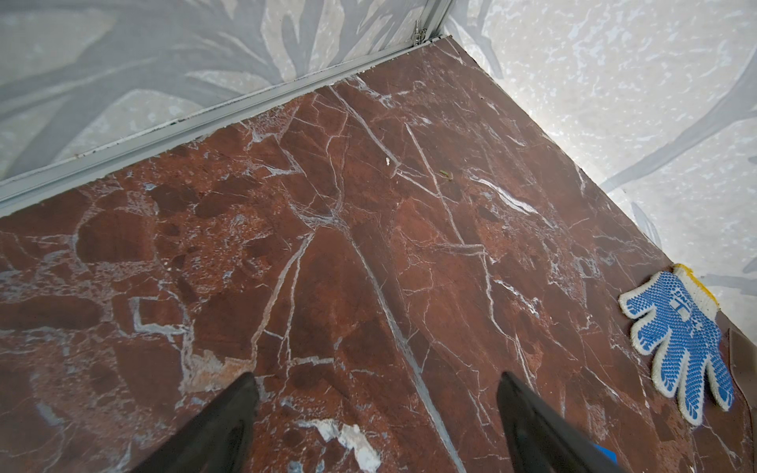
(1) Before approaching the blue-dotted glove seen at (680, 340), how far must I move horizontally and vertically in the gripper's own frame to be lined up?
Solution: Right by 37.0 cm, then down by 16.2 cm.
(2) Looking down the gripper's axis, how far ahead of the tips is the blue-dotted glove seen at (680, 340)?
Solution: 16.7 cm.
